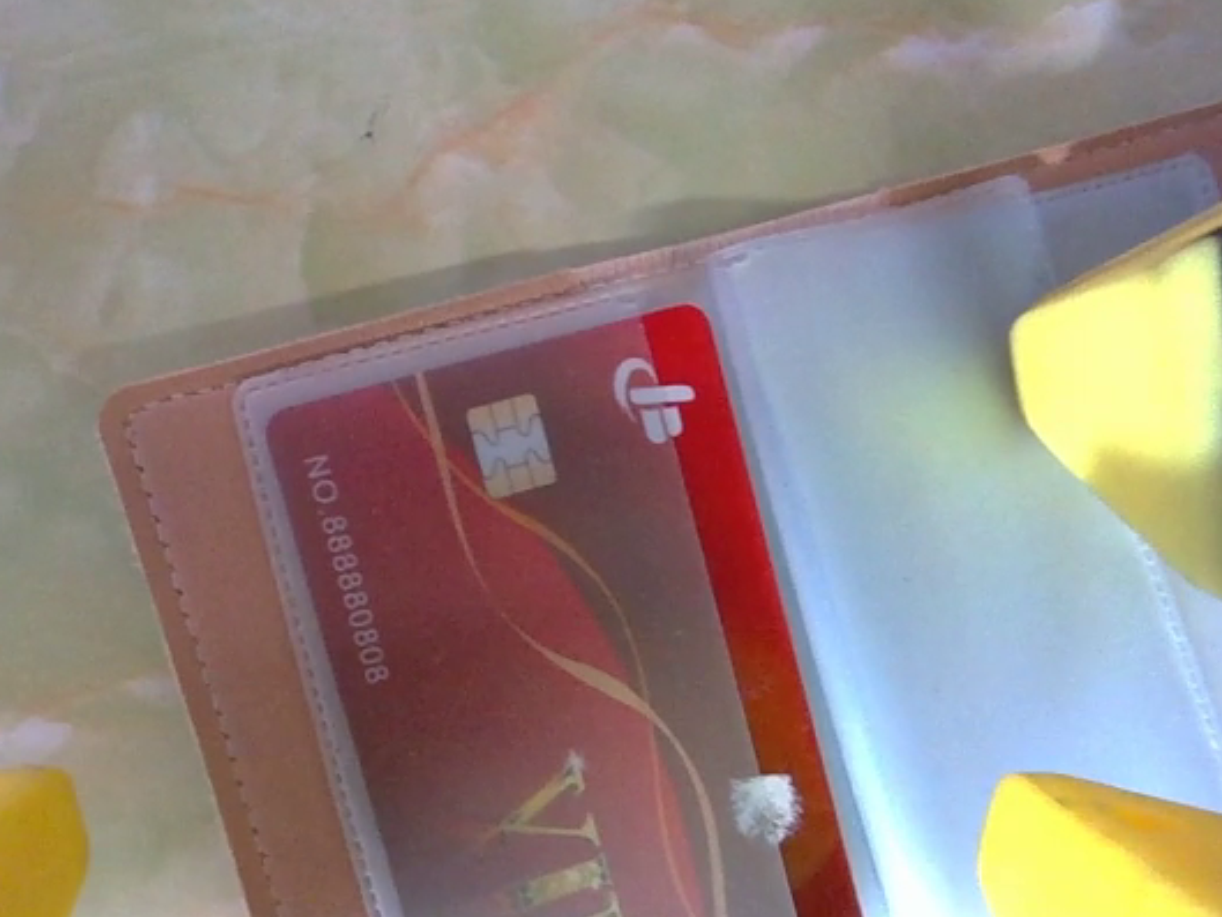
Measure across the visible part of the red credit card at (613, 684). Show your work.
Physical span ~ 5.4 cm
Opposite edges: (354, 750), (788, 640)
Apparent span = sqrt((788 - 354)**2 + (750 - 640)**2) = 448 px
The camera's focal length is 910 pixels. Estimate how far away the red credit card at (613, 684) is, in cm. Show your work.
Distance = focal length * physical span / apparent span = 910 * 5.4 / 448 = 11.0 cm
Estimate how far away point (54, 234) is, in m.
0.11
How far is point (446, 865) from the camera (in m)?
0.11
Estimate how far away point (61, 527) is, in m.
0.11
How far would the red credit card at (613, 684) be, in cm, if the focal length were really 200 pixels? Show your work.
Distance = focal length * physical span / apparent span = 200 * 5.4 / 448 = 2.4 cm
